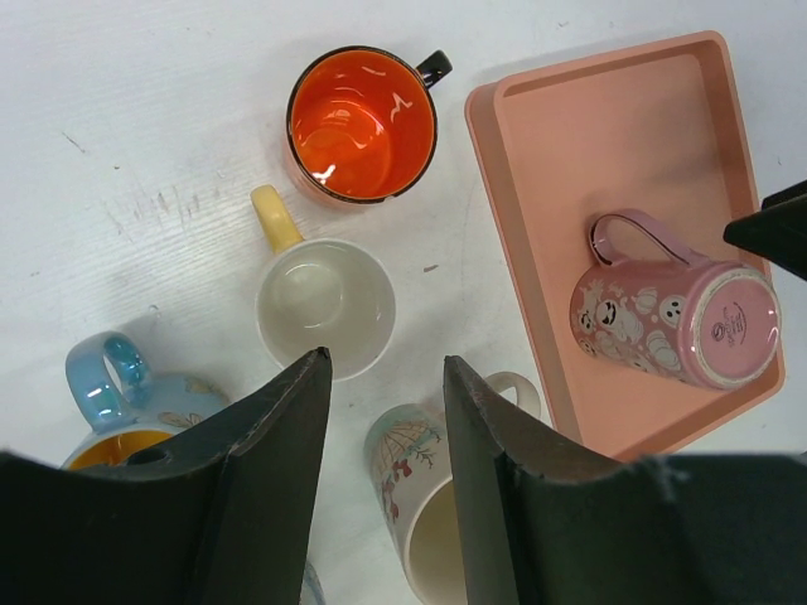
**Question:** For this image, determine the depth of the black handle at (x=435, y=68). In centimetres, please.
**Answer:** 30.4

**Question:** How much farther forward along the gripper's pointing direction is the orange mug than the fingertips? In centimetres, please.
**Answer:** 24.8

**Question:** What is the lateral distance, with direction, from the gripper tips to the black handle at (x=435, y=68)? In centimetres, please.
**Answer:** 2.3 right

**Question:** Is the pointing axis of your fingers within 4 centimeters of the orange mug?
**Answer:** no

